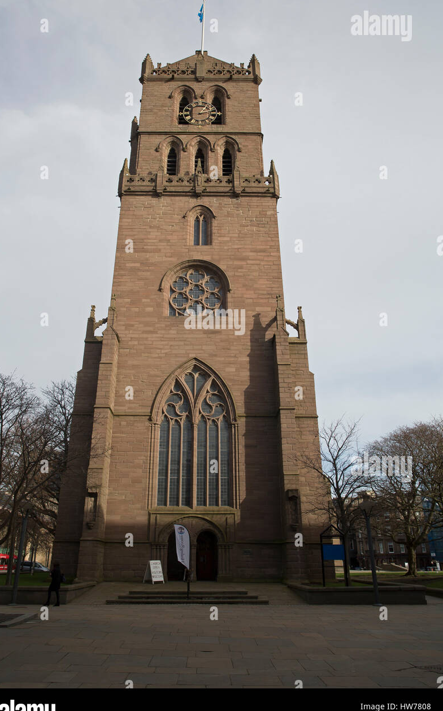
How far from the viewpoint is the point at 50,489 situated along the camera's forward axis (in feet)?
94.8

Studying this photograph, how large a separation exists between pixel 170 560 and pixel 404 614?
41.1 feet

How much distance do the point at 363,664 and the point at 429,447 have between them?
3095 cm

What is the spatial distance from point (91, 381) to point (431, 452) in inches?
932

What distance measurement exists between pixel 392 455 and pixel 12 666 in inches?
1418

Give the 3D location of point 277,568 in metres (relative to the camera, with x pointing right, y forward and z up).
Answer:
(2.59, 23.52, -9.85)

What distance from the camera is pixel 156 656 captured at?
29.8 ft

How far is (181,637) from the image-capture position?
439 inches

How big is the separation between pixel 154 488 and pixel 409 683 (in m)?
18.6

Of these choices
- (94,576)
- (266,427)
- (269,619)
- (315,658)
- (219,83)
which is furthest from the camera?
(219,83)

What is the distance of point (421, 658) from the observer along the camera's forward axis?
9093 millimetres

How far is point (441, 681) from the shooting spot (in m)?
7.34

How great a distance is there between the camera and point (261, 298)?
29479mm

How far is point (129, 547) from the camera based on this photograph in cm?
2372

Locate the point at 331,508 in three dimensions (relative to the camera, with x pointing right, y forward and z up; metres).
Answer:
(4.80, 22.22, -6.70)

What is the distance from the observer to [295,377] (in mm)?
27975

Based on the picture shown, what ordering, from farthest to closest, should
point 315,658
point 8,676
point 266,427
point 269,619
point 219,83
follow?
point 219,83
point 266,427
point 269,619
point 315,658
point 8,676

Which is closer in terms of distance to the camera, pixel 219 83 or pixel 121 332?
pixel 121 332

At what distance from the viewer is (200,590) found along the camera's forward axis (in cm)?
2001

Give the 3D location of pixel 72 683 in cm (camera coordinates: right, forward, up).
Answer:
(-214, 727, -468)

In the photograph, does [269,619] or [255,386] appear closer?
[269,619]

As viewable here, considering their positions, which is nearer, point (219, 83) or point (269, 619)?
point (269, 619)

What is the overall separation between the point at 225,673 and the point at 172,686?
1.18 m
